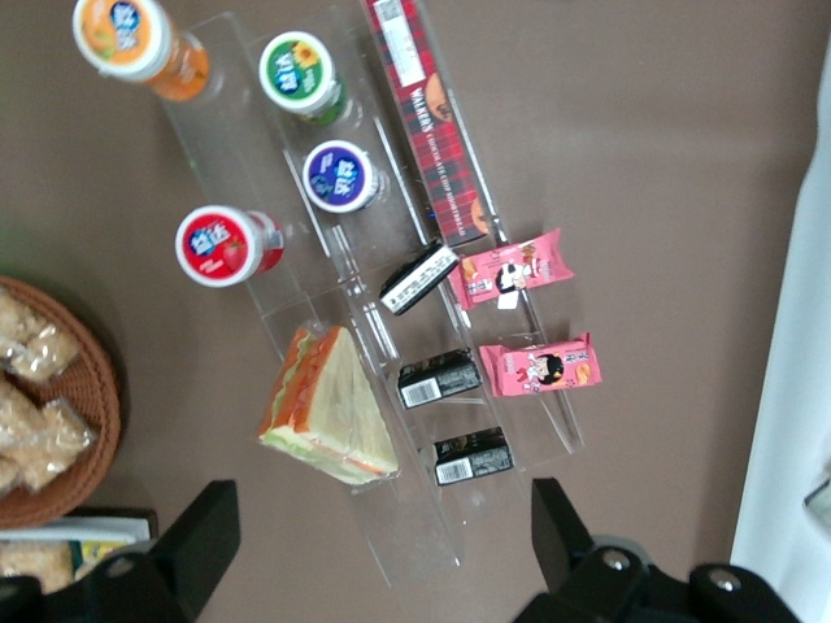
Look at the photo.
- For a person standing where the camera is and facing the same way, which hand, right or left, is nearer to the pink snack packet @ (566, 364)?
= right
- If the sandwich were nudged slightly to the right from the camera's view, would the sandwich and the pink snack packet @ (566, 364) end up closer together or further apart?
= closer together
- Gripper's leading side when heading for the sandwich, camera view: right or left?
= left
